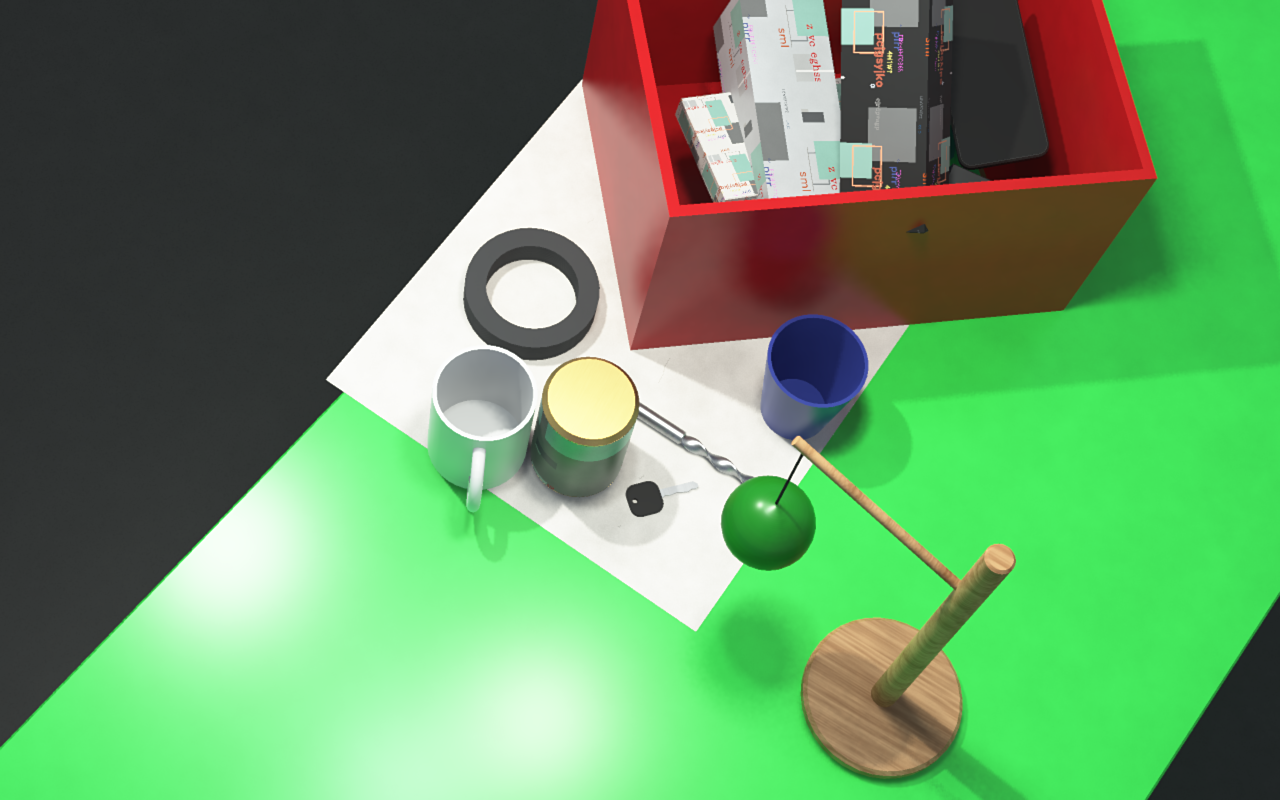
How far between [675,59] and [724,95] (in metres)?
0.12

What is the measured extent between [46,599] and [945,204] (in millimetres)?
1392

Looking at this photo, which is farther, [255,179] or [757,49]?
[255,179]

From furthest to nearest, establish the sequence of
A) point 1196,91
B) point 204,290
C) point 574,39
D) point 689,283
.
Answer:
point 574,39, point 204,290, point 1196,91, point 689,283

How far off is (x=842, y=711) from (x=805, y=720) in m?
0.03

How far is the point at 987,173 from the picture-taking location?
176.3 centimetres

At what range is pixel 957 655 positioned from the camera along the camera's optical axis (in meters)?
1.57

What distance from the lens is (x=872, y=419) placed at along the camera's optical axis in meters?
1.65

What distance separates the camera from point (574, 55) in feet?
9.43

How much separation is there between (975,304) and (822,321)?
6.60 inches

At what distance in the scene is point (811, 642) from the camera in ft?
5.12

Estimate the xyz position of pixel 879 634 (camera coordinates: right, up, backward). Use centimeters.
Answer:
(18.6, -18.2, -155.7)

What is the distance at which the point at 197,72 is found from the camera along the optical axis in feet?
9.12

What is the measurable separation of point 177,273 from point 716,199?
1266 mm

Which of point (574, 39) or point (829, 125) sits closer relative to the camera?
point (829, 125)

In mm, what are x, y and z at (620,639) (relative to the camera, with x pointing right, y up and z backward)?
(-15, -184, -1542)

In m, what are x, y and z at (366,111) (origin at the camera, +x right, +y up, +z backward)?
(-0.381, 0.402, -2.790)

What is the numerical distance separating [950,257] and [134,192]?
1.45 m

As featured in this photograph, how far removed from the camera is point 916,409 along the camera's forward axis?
5.446 feet

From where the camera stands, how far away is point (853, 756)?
151.3 centimetres

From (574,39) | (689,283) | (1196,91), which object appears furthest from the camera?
(574,39)

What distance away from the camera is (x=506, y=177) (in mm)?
1699
